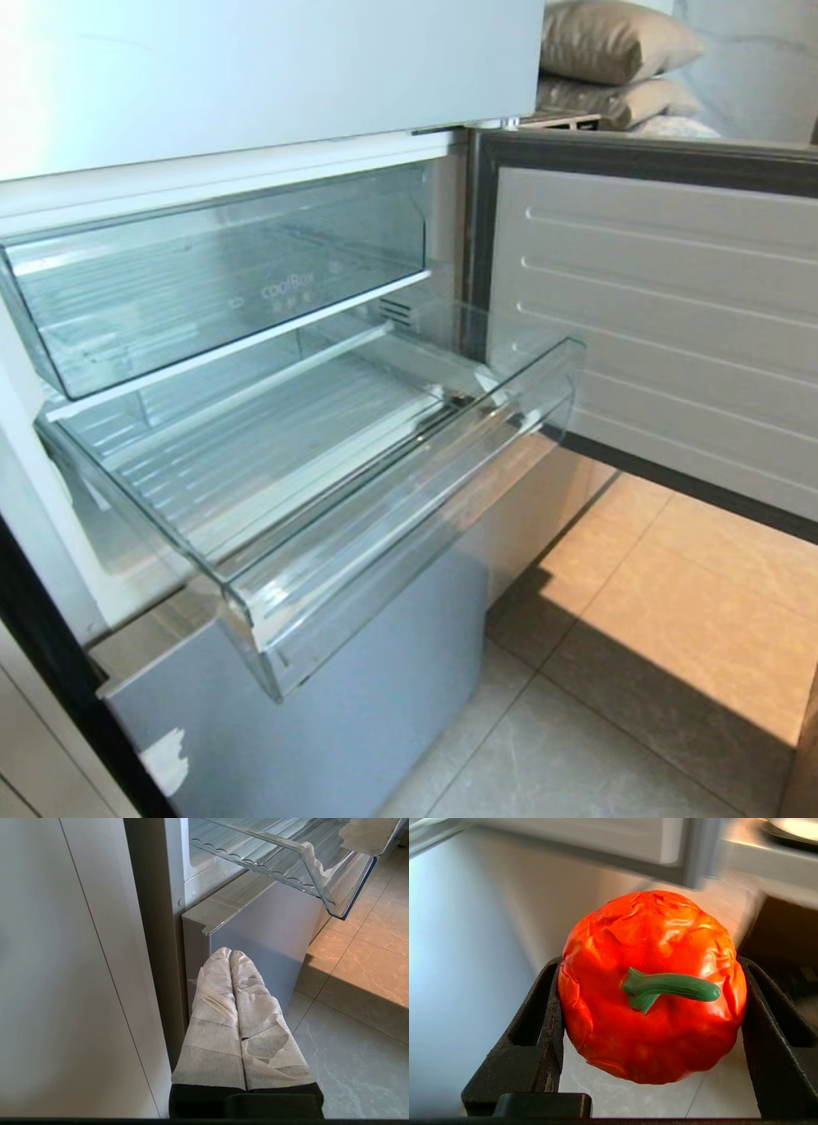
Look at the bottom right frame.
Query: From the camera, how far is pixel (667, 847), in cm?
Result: ~33.3 centimeters.
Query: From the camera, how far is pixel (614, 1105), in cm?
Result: ~93.0 centimeters.
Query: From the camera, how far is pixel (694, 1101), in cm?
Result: ~90.3 centimeters.
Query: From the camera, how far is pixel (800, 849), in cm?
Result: ~36.7 centimeters.
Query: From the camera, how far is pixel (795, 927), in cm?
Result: ~98.0 centimeters.
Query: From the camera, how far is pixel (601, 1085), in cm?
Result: ~98.0 centimeters.
